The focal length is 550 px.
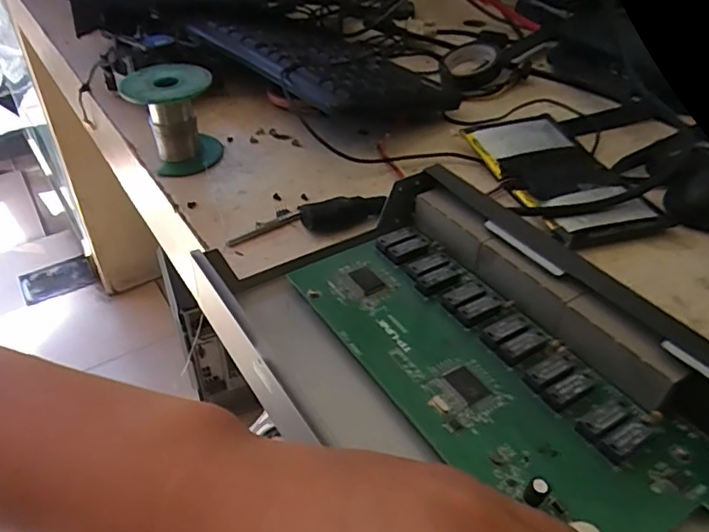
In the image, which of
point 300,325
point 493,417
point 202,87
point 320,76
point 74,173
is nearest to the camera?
point 493,417

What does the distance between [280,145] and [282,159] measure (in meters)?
0.022

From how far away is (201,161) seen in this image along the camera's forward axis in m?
0.439

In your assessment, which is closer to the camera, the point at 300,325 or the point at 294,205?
the point at 300,325

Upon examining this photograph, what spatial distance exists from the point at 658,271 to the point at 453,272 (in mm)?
134

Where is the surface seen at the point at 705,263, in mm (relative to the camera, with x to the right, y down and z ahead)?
(219, -2, 362)

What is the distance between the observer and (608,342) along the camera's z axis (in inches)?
10.62

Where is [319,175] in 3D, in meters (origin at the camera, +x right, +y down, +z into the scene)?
(-0.027, -0.070, 0.424)

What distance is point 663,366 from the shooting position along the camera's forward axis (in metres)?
0.255

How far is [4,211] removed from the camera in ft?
5.084

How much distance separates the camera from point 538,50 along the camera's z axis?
0.607 m

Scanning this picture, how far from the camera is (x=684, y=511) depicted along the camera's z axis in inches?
9.11

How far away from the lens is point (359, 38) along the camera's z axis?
63.0 centimetres

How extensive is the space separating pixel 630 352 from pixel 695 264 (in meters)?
0.136

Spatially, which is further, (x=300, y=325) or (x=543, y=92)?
(x=543, y=92)

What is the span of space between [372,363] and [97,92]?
423 millimetres

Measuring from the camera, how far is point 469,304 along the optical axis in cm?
30.5

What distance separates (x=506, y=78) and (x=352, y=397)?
397mm

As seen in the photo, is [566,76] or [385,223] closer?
[385,223]

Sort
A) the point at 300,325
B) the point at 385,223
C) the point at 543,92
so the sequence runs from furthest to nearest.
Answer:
the point at 543,92 → the point at 385,223 → the point at 300,325

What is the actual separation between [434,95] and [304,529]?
16.18 inches

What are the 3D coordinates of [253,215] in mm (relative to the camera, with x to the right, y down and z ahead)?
(-71, -35, 382)

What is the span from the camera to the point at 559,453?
24.8 centimetres
